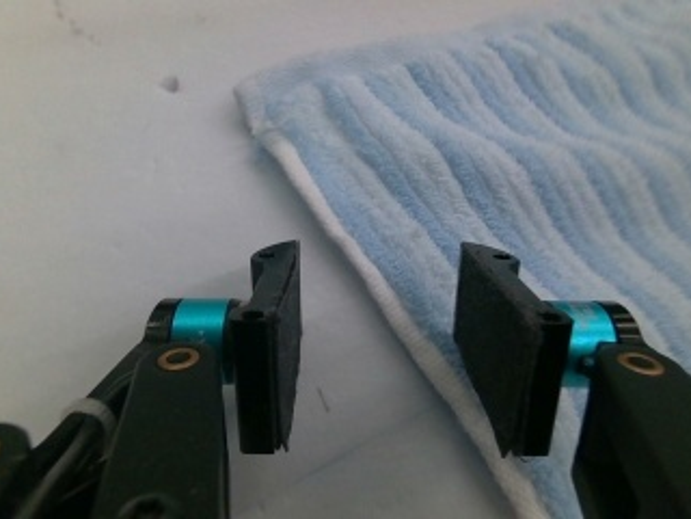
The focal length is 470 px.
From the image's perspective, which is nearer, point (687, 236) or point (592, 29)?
point (687, 236)

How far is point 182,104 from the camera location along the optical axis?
13.4 centimetres

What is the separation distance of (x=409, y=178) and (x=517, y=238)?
0.100 ft

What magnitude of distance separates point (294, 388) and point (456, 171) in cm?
6.7

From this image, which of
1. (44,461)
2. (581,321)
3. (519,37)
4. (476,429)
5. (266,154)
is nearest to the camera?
(44,461)

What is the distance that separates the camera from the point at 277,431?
72 millimetres

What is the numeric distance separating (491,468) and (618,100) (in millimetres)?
139

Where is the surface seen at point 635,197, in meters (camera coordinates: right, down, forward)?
(0.084, -0.018, 0.137)

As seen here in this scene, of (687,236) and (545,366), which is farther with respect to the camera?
(687,236)

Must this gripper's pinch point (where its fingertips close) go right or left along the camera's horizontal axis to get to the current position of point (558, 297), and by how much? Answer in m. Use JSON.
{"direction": "right", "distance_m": 0.040}

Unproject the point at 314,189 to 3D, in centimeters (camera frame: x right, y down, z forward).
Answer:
(-0.8, -1.8, 11.8)

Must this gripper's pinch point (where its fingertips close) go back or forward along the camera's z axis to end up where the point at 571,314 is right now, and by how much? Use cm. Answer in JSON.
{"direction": "back", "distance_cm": 3.2}

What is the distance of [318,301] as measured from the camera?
111mm

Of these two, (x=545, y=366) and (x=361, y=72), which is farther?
(x=361, y=72)

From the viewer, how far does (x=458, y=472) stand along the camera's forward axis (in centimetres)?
9.7

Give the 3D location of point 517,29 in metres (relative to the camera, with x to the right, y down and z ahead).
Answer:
(0.064, -0.086, 0.175)

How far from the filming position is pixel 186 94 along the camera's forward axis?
13.7cm

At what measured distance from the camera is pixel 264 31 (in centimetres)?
15.8

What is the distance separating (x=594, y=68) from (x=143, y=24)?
15.8 centimetres

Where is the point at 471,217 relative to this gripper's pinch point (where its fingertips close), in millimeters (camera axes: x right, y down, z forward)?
(23, -17, 3)

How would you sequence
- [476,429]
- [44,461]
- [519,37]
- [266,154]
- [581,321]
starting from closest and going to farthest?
[44,461], [581,321], [476,429], [266,154], [519,37]

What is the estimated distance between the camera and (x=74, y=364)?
9.4 centimetres

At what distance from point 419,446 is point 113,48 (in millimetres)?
142

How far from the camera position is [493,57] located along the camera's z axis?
163mm

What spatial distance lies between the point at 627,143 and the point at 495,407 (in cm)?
11.6

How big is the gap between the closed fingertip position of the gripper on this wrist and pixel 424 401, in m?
0.03

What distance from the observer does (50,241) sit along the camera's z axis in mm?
106
